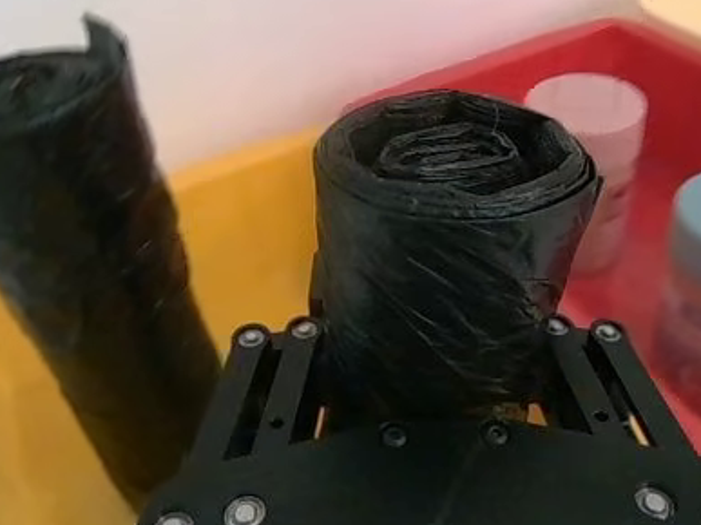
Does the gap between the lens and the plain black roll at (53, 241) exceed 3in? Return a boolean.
True
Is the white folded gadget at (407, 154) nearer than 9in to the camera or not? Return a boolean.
Can't see any white folded gadget.
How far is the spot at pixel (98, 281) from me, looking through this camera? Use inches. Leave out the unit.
7.4
